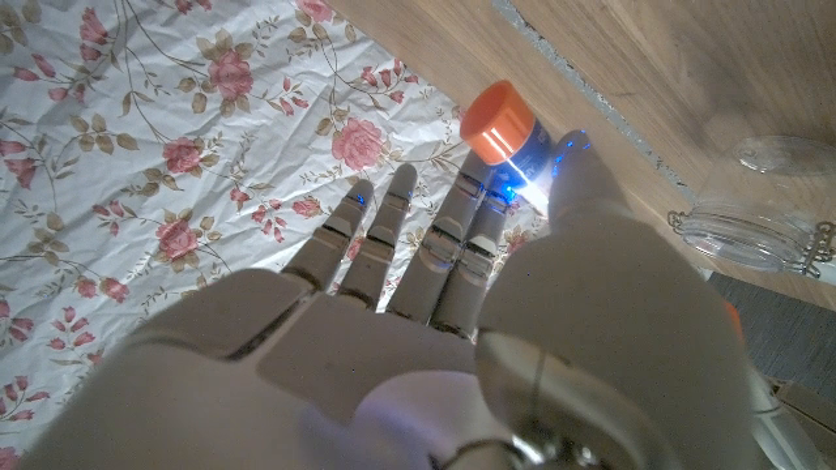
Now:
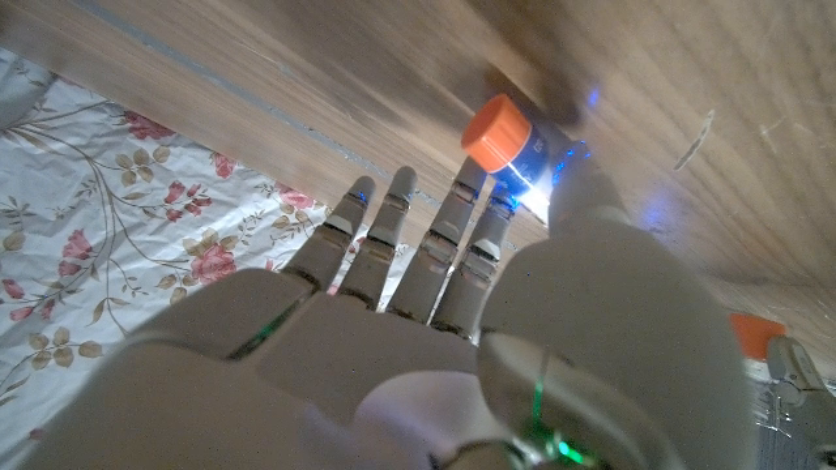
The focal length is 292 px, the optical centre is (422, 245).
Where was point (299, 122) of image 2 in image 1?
out of view
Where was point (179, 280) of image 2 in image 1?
[198, 84]
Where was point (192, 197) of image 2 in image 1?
out of view
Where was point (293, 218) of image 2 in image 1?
[310, 32]
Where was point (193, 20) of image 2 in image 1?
out of view
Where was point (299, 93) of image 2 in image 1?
out of view
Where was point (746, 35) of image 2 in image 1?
out of view
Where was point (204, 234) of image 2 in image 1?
[217, 35]
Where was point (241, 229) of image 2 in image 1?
[255, 36]
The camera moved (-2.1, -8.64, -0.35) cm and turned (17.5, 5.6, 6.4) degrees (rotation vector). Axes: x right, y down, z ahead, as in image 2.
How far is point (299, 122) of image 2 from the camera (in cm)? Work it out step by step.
Same point in image 1: out of view, so can't triangulate
Estimated depth ≈ 22.9 cm
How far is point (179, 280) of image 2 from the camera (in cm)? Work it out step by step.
Same point in image 1: (198, 84)
Lens distortion: small, but non-square pixels can throw off triangulation
Estimated depth ≈ 40.9 cm
